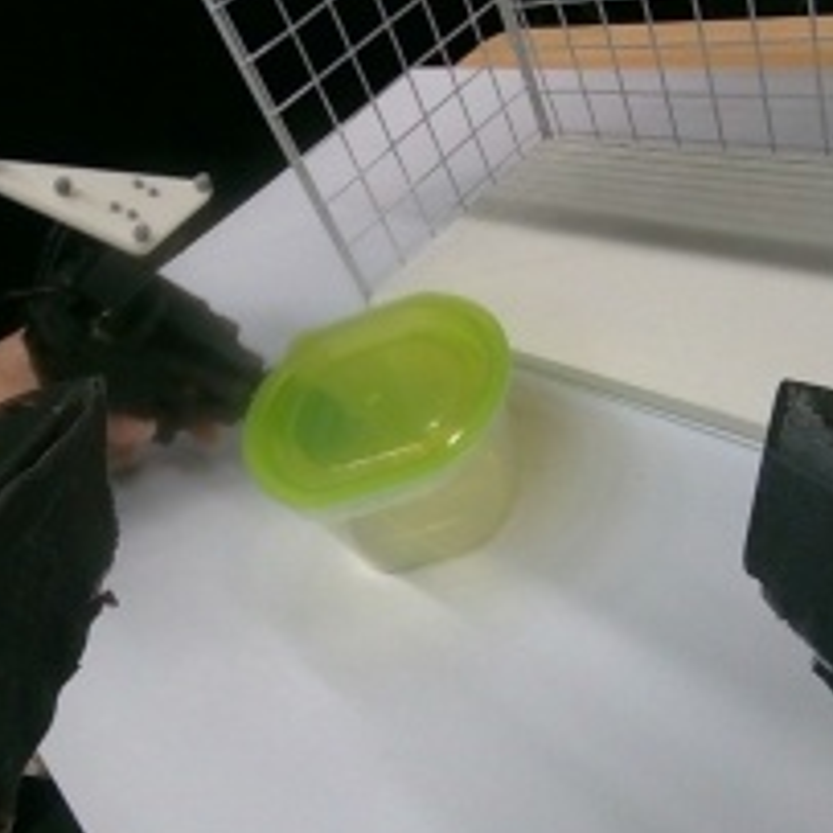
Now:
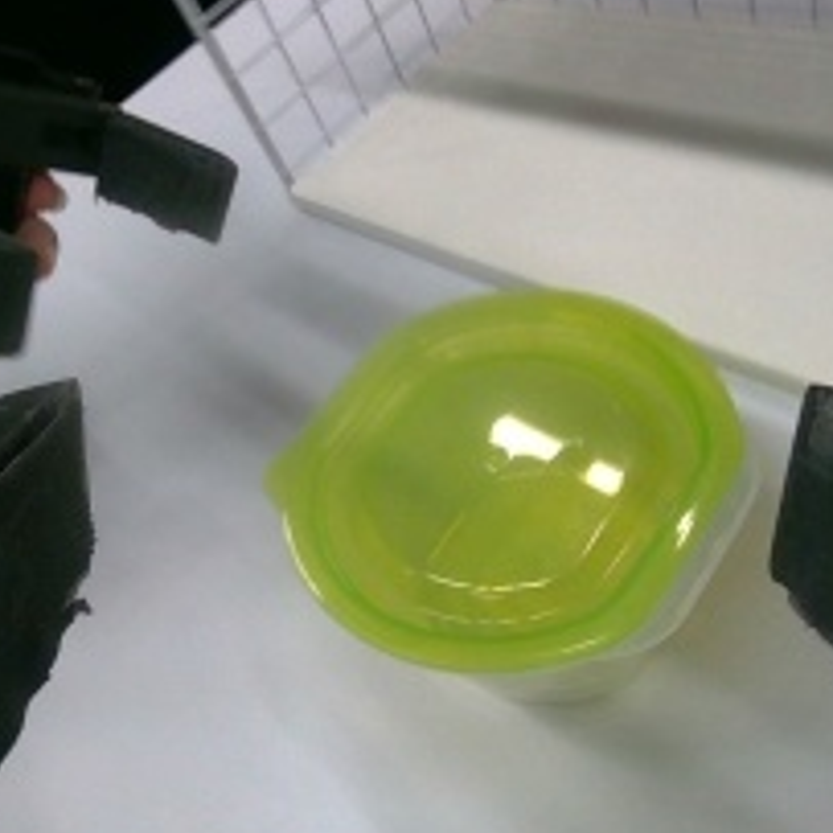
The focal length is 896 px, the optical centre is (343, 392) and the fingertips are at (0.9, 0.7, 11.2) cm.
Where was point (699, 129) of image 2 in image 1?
[732, 245]
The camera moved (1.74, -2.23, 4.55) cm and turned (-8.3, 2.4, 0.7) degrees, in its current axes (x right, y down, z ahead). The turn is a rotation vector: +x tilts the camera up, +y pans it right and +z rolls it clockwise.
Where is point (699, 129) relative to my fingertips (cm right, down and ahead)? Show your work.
Match in image 1: (732, 245)
Lens distortion: small
Corrected for the turn = (732, 245) rotated by (8.3, -2.4, -0.7) degrees = (698, 107)
Disparity in y = 107 - 129 = -22 px
Pixels from centre = 107 - 392 = -285 px
Depth = (focal length * move down - pixels from centre * move ahead) / disparity = (896 * (-2.23) - (-285) * 4.55) / (-22) = (-1998.08 - (-1296.75)) / (-22) = -701.33 / (-22) = 31.9 cm
Right of the camera ~ 12.8 cm
Down from the camera ~ -9.4 cm
Offset = (right, down, depth) - fingertips = (12.8, -9.4, 31.9) - (0.9, 0.7, 11.2) = (11.9, -10.1, 20.7) cm
Is that point where the fingertips would close? no
